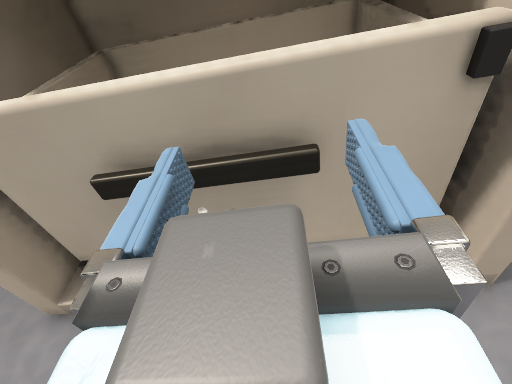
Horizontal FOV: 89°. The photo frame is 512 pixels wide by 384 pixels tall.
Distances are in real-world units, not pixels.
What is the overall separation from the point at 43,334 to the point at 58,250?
18.5cm

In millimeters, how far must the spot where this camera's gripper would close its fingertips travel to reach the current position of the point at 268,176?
197

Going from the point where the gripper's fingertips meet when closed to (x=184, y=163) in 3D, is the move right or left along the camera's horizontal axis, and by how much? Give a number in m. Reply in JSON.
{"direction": "left", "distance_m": 0.047}

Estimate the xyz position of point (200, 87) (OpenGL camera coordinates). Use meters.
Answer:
(-0.069, 0.131, -0.328)

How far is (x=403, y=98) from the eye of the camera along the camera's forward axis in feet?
1.098

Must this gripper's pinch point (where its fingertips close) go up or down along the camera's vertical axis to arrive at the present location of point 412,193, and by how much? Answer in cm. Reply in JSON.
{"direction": "down", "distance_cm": 2.3}

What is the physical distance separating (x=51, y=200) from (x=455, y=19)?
64.1cm

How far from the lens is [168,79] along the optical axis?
32.4cm

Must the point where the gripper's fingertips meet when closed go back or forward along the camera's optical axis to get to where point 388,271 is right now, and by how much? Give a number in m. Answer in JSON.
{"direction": "back", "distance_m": 0.093}

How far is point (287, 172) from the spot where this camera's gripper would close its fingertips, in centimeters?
19.5

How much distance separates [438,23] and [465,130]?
6.10 inches

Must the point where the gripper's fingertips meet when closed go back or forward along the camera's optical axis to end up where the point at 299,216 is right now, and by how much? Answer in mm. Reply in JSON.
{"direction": "back", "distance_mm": 103}

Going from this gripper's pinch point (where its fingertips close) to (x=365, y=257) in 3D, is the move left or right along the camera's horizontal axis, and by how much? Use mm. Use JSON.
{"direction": "right", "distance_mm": 24}

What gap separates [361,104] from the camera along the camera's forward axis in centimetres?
34.1

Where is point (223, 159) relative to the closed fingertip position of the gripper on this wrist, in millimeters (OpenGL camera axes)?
(-47, 20, -188)

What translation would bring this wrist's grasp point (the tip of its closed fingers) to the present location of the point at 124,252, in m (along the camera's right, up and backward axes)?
(-0.054, -0.045, 0.058)

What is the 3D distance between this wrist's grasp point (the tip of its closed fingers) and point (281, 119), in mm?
216

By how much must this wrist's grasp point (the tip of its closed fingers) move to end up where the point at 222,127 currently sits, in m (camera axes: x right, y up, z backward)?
(-0.051, 0.067, -0.209)

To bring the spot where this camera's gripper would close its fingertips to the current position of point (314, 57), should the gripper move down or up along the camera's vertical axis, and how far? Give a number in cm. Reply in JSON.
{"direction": "up", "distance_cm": 13.3}

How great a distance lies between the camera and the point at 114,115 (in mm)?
355
